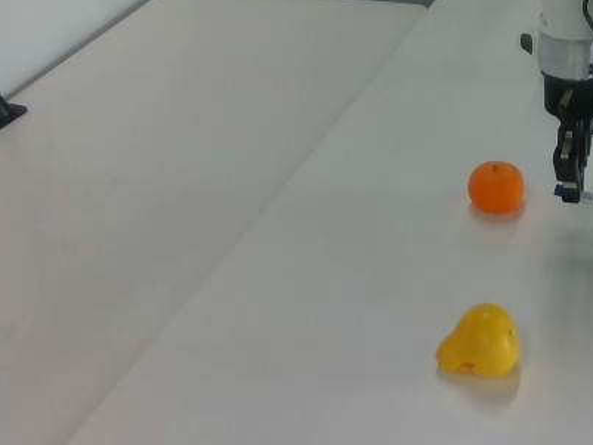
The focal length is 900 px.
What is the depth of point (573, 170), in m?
1.061
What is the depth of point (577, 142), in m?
1.059
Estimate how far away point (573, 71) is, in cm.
100.4
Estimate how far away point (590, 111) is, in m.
1.038
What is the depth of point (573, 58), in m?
0.996
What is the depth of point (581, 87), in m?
1.020
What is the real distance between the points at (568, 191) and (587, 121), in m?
0.090
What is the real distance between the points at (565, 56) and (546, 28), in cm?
3.8
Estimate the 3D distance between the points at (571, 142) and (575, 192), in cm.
8.9
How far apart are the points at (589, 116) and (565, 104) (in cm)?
3.1
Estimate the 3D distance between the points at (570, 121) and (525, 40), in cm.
11.4
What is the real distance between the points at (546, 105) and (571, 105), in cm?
3.8
